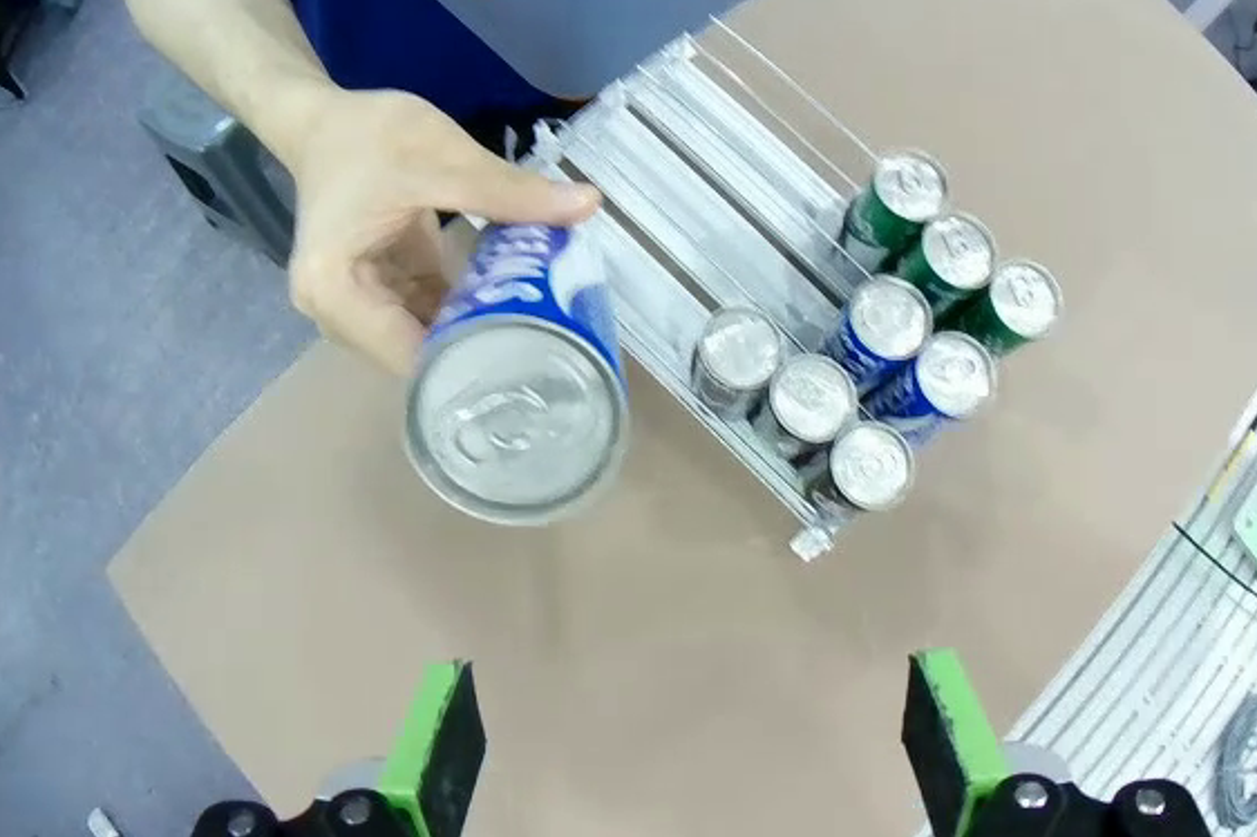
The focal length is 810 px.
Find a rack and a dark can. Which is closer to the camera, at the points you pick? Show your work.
Rack: at (728, 189), depth ≈ 62.9 cm
Dark can: at (906, 191), depth ≈ 49.3 cm
Comparison: 49.3 < 62.9
Closer to the camera: dark can
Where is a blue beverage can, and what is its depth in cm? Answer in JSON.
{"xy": [951, 379], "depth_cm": 47.1}
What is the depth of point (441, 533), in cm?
57.4
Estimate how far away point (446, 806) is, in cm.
11.0
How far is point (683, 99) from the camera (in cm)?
64.1
